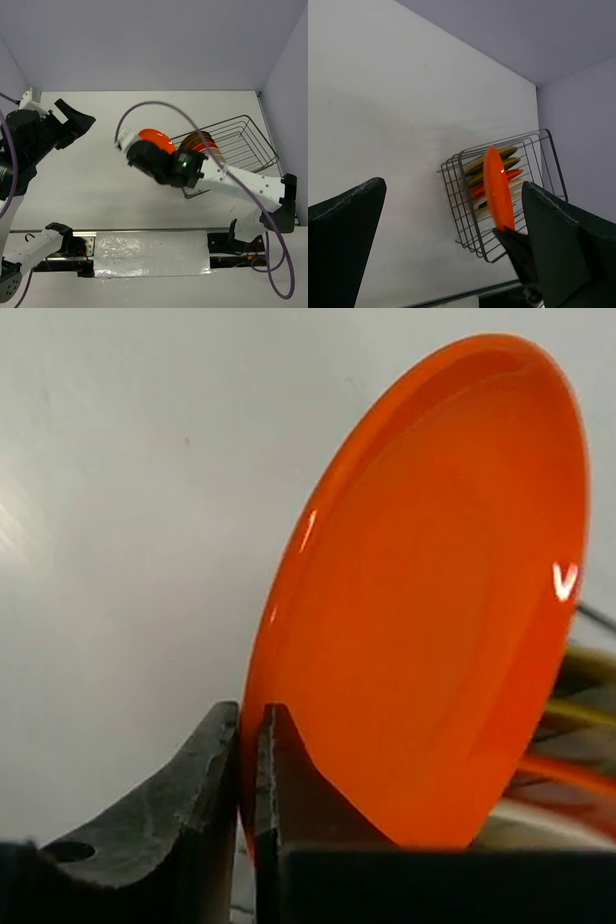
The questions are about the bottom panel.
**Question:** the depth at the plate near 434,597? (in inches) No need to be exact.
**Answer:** 8 inches

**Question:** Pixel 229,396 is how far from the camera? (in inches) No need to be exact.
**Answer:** 16 inches

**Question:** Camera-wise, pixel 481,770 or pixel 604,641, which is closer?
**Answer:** pixel 481,770

